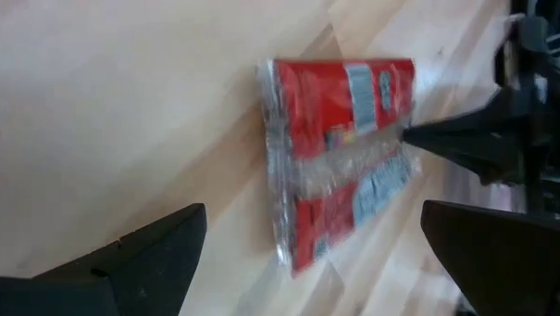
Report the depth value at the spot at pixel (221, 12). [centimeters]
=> Depth: 12.2 cm.
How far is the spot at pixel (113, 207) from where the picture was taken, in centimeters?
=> That's 9.6 cm.
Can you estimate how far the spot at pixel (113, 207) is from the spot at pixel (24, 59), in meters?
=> My estimate is 0.047 m.
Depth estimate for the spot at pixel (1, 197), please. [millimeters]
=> Roughly 77 mm from the viewpoint.
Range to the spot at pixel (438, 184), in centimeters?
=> The depth is 34.0 cm.
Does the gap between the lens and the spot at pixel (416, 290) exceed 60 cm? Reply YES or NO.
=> NO
